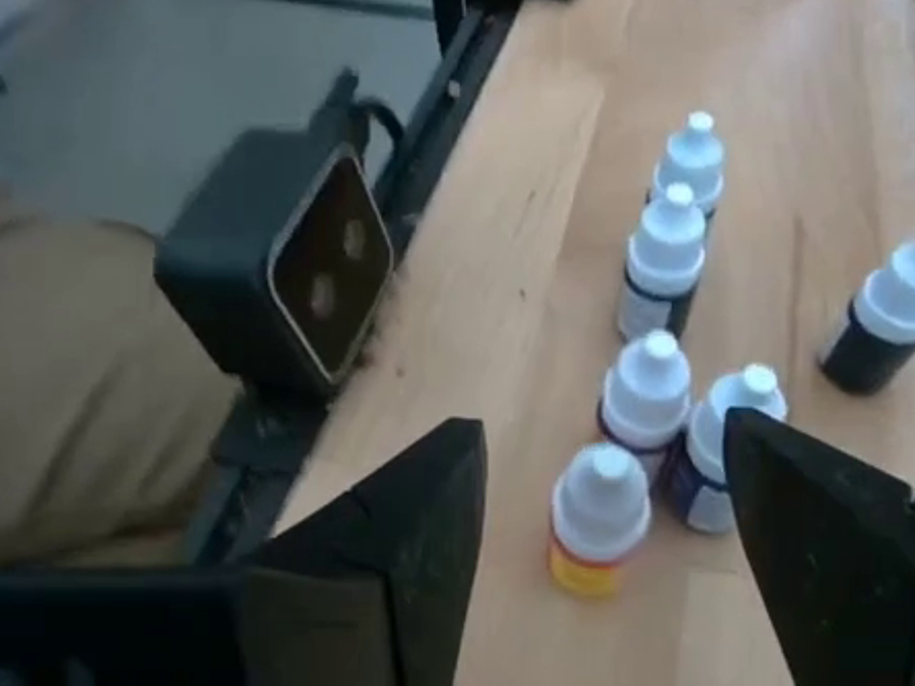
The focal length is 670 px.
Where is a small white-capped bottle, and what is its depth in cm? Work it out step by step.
Location: (666, 244)
Opposite edges: (628, 257), (701, 268)
Span in the image = √((701 − 628)² + (268 − 257)²) = 74 px
True span ≈ 1.7 cm
Depth = focal length × true span ÷ span in the image = 670 × 1.7 ÷ 74 = 15.4 cm
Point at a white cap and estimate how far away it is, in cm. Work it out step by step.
Location: (693, 153)
Opposite edges: (666, 150), (722, 166)
Span in the image = √((722 − 666)² + (166 − 150)²) = 58 px
True span ≈ 1.4 cm
Depth = focal length × true span ÷ span in the image = 670 × 1.4 ÷ 58 = 16.2 cm
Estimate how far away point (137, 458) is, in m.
0.447
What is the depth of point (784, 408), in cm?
12.3
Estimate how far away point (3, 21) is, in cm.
178.7
